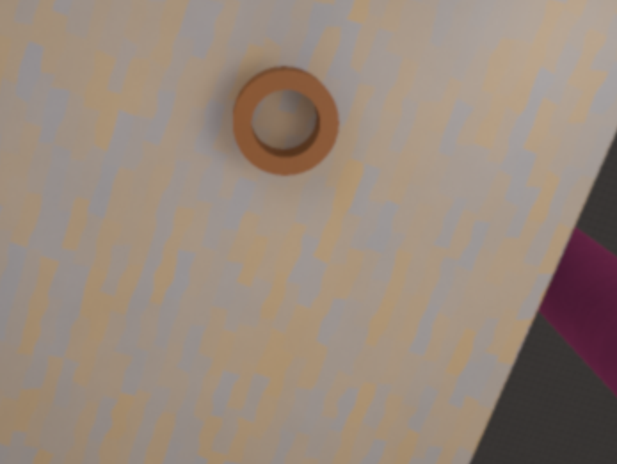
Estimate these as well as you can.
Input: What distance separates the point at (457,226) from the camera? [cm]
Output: Approx. 39.8 cm
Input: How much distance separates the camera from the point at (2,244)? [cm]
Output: Approx. 37.8 cm
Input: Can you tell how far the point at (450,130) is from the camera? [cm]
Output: Approx. 38.1 cm
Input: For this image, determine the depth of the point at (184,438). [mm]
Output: Approx. 422 mm
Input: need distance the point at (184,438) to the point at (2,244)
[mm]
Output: Approx. 143 mm
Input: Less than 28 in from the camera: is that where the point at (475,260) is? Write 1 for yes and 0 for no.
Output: 1
